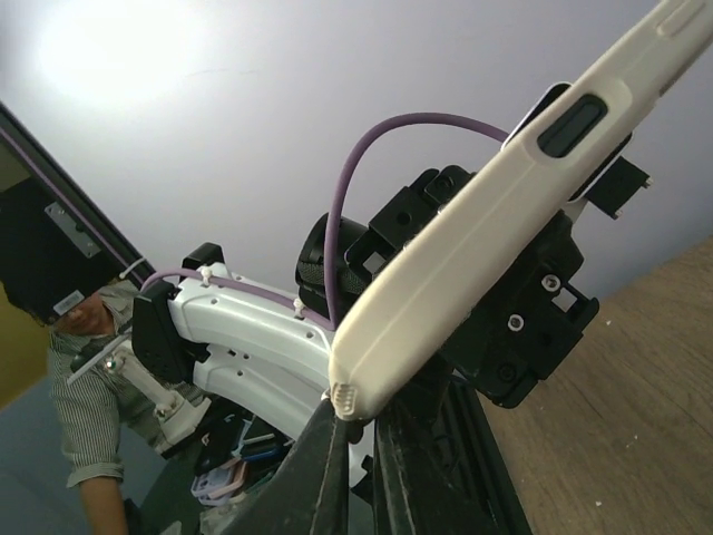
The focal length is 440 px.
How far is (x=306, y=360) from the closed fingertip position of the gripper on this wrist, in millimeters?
248

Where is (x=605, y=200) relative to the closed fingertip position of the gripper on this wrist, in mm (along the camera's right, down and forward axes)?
(116, -66, 107)

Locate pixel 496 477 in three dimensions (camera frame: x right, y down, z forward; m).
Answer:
(0.164, 0.242, 0.498)

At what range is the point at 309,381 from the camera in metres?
0.42

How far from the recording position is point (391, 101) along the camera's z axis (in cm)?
62.1

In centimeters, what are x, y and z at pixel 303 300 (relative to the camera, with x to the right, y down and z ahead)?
(-3.6, 2.3, 30.9)

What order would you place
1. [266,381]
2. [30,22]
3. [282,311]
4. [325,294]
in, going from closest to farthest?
[325,294]
[282,311]
[266,381]
[30,22]

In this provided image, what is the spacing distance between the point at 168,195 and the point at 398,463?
70.4cm

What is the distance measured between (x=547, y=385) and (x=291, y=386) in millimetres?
345

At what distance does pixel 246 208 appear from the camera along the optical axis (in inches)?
26.99

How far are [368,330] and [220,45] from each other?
25.79 inches

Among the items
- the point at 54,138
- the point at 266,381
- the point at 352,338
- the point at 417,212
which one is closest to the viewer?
the point at 352,338

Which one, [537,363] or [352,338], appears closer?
[352,338]

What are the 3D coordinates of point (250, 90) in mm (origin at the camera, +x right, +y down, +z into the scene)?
(-150, -255, 624)

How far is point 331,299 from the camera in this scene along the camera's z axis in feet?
0.90

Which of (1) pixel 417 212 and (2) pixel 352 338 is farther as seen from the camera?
(1) pixel 417 212

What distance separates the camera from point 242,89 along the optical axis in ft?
2.05

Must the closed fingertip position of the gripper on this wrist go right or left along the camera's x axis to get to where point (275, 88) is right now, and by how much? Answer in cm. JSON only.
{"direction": "left", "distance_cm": 11.5}

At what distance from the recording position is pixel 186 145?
2.153 ft

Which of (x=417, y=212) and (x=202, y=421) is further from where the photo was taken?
(x=202, y=421)

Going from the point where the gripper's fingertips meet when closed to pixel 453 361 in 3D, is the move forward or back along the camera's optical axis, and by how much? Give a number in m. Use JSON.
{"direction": "forward", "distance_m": 0.076}

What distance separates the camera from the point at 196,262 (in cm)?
40.4

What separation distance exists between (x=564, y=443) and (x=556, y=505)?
73 millimetres

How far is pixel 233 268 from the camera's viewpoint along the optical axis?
72.1cm

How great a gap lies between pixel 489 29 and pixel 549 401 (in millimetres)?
496

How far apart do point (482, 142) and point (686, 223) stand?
34.1 centimetres

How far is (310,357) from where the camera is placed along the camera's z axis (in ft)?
1.09
